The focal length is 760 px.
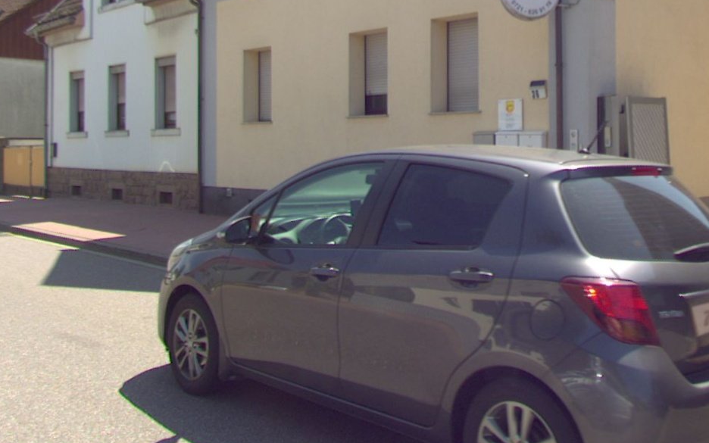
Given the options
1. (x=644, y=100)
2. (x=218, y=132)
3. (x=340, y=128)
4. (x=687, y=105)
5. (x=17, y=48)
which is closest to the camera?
(x=644, y=100)

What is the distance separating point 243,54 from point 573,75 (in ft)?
24.5

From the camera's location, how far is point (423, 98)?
35.3 feet

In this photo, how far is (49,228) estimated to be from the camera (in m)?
14.4

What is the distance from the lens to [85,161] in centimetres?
2041

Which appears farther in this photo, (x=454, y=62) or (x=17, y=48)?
(x=17, y=48)

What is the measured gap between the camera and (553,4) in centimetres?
855

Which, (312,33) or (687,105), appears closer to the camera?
(687,105)

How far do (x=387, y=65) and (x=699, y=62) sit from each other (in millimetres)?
4640

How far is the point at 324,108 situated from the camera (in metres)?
12.5

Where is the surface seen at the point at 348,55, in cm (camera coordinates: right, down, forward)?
(-8, -257, 1200)

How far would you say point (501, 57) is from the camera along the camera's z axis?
378 inches

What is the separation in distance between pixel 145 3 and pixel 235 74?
374 cm

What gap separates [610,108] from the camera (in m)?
8.59

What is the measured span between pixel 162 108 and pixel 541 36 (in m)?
10.7

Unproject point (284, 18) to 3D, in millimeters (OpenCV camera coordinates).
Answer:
(-1206, -3456, 13255)

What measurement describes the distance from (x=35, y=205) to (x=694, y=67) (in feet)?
51.6

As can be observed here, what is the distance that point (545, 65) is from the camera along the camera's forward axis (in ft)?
29.8

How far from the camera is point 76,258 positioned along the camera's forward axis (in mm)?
11114

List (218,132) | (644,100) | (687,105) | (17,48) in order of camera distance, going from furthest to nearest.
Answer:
(17,48) > (218,132) > (687,105) > (644,100)

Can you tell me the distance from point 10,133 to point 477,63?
23.1 m

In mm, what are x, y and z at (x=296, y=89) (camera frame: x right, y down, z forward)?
(-963, -2202, 13081)
